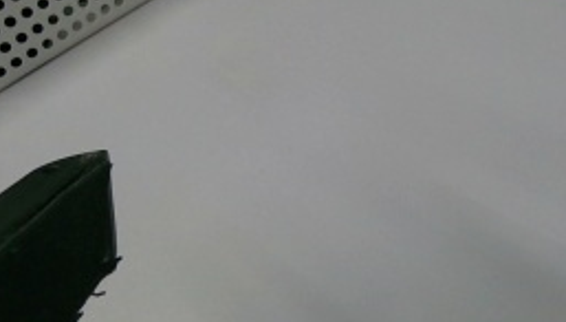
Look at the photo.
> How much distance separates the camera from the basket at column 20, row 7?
36.3 cm
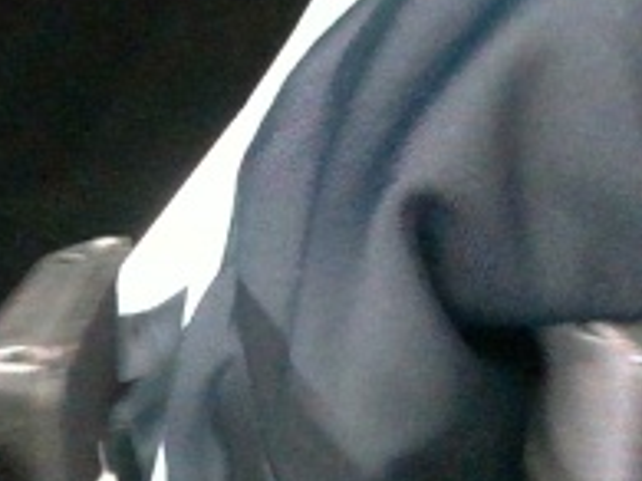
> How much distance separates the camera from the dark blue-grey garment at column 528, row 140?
8.9 cm
